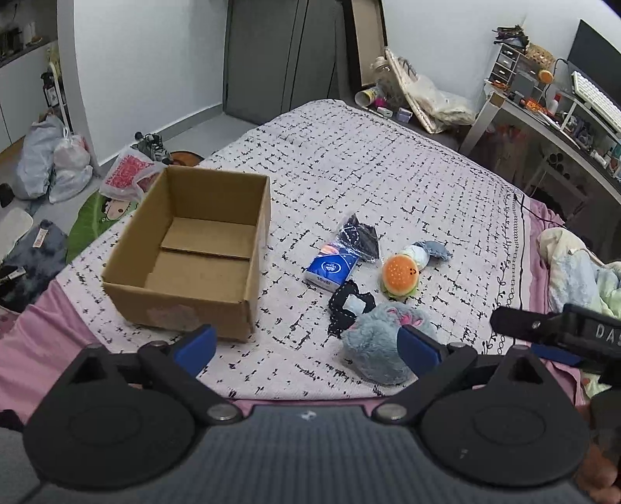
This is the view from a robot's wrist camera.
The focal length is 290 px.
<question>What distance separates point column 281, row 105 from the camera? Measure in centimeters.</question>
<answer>143.1cm</answer>
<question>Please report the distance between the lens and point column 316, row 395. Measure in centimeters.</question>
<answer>26.7cm</answer>
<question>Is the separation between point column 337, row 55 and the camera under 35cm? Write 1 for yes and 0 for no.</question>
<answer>0</answer>
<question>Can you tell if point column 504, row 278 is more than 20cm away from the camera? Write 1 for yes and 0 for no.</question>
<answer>1</answer>
